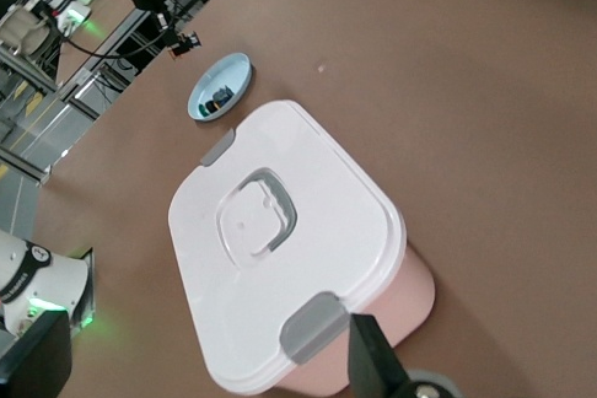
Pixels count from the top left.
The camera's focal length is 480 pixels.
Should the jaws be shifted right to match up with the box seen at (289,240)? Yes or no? yes
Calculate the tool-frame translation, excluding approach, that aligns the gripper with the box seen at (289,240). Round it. Shift 0.06 m right and 0.06 m down.
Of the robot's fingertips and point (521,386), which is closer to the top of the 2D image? The robot's fingertips are nearer the top of the 2D image than point (521,386).
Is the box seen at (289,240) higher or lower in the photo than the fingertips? The box seen at (289,240) is higher in the photo.
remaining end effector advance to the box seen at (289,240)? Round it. Close to 0.30 m.
